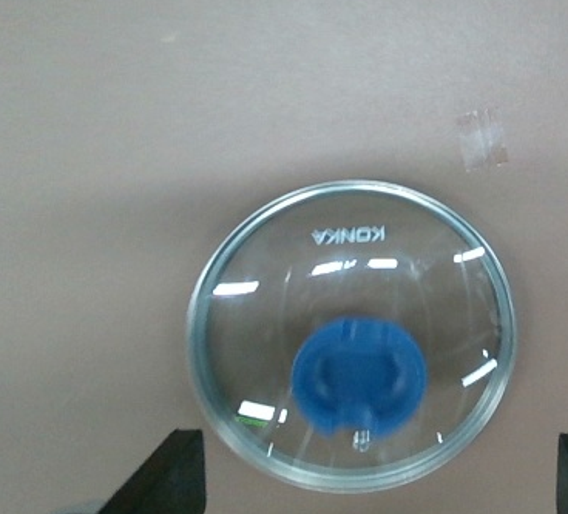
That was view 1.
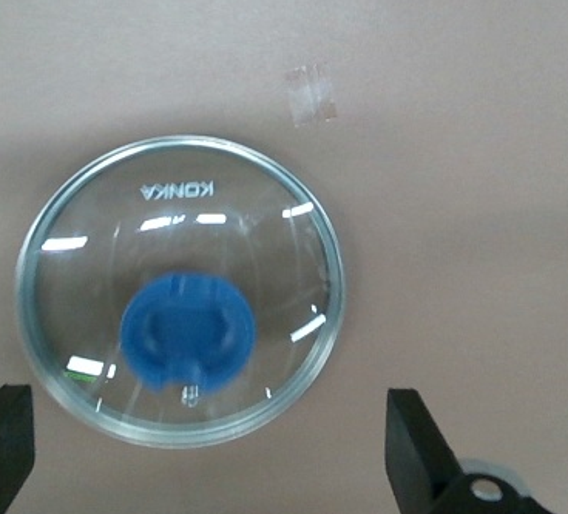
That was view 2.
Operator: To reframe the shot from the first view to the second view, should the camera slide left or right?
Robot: right
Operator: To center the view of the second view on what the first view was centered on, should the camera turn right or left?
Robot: left
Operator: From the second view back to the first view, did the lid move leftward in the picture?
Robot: no
